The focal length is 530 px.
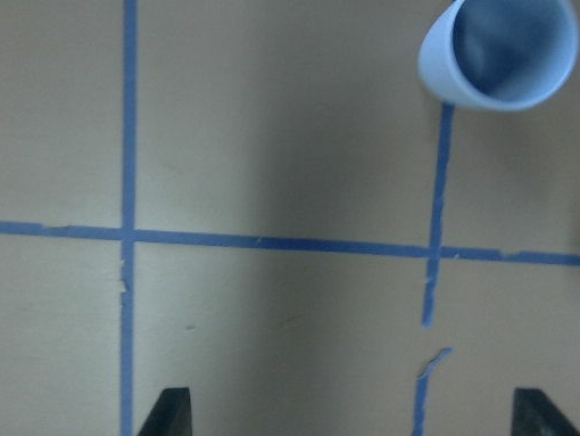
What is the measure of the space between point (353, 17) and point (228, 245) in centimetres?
19.8

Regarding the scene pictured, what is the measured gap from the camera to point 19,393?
1.413 ft

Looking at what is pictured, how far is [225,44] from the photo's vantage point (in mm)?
392

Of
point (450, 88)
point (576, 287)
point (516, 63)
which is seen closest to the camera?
point (450, 88)

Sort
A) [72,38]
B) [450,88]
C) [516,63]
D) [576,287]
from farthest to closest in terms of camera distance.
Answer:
[576,287] > [72,38] > [516,63] > [450,88]

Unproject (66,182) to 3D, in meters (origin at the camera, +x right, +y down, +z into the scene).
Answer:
(-0.169, -0.027, 0.405)

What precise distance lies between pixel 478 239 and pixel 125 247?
27.9 centimetres

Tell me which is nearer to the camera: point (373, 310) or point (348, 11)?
point (348, 11)

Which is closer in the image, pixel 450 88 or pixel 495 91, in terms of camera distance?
pixel 450 88

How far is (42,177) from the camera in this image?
404 millimetres

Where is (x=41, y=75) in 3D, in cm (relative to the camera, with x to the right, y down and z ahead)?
(-18.3, -10.5, 39.3)

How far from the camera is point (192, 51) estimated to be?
0.39 metres

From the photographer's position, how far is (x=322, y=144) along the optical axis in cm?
40.5

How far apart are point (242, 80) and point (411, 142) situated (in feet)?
0.45

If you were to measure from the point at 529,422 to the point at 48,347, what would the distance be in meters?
0.39

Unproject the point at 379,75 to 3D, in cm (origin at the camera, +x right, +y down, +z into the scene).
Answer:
(6.8, -10.8, 39.8)

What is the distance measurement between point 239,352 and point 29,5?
30.4 centimetres

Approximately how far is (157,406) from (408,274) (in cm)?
31.5

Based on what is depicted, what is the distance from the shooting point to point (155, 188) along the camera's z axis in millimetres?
408

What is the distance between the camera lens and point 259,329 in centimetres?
42.7

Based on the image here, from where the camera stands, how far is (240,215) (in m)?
0.41

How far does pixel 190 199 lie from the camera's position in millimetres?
410
